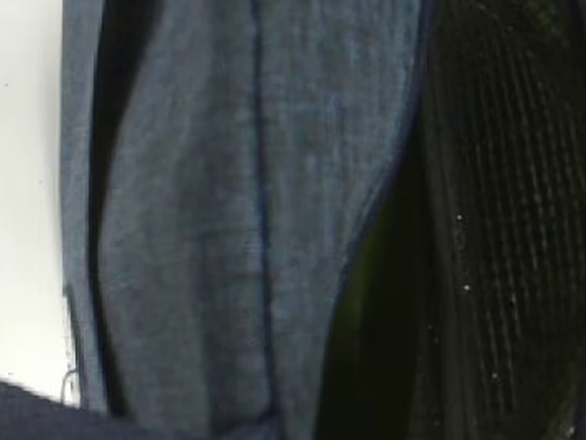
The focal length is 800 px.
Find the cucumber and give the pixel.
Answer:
(371, 360)

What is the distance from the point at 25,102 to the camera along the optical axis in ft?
1.054

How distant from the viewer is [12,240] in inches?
12.71

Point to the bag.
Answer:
(233, 99)

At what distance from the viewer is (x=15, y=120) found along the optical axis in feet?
1.054

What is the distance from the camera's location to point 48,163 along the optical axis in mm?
325

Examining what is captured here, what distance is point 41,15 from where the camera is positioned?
32.1 cm

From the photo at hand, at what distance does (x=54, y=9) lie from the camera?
32.0 cm
